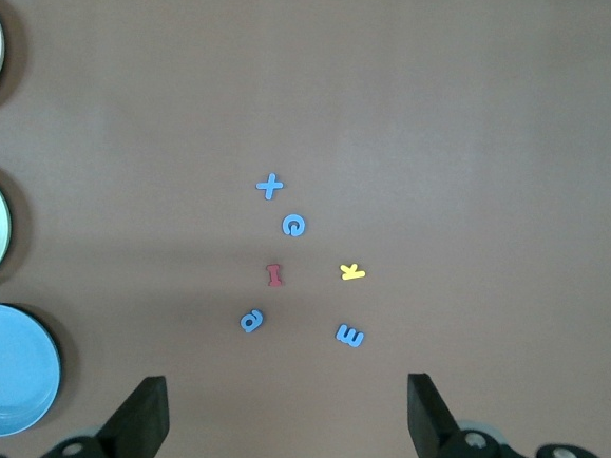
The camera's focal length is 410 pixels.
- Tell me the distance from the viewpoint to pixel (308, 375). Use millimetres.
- I'd say 604 mm.
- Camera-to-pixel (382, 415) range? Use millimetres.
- I'd say 603 mm.
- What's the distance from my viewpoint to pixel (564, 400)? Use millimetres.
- Maybe 590 mm.
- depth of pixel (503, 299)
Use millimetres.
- Close to 586 mm.
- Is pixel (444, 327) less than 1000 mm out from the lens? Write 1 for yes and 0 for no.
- 1
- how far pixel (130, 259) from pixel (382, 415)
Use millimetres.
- Roughly 441 mm in a straight line.
